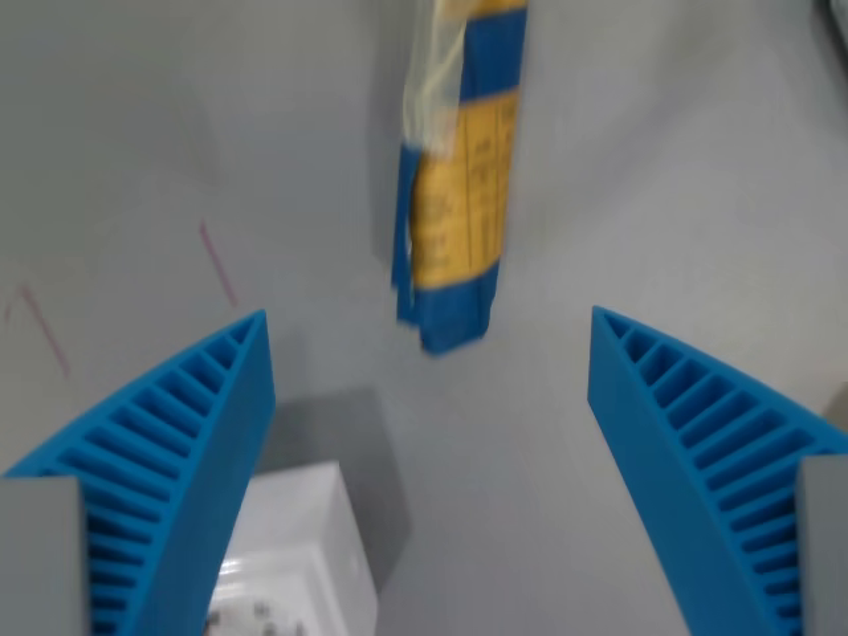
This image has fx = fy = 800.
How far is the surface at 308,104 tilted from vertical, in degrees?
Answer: 90 degrees
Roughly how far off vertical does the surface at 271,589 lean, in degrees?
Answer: 85 degrees
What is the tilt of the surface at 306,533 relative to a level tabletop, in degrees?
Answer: 89 degrees
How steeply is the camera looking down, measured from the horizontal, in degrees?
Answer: 69 degrees
